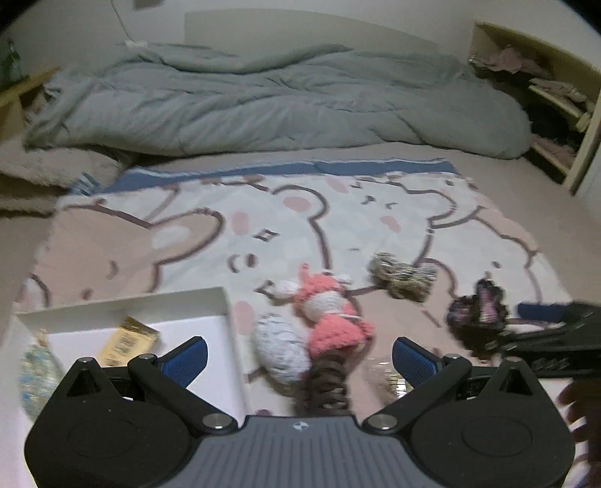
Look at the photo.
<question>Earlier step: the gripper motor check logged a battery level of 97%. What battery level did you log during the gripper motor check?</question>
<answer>The battery level I logged was 97%.</answer>
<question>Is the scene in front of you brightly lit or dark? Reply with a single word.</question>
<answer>Bright</answer>
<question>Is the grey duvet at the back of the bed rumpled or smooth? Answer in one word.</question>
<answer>Rumpled</answer>
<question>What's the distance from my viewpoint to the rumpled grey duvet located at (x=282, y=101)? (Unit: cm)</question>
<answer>63.8</answer>
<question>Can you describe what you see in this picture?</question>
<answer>Black gripper jaws with blue parts are in front of a bed where a pink knitted toy, several other small items and a white tray lie on a cartoon-print blanket, with a grey duvet behind them.</answer>
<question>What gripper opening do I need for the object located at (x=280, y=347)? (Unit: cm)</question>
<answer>4.8</answer>
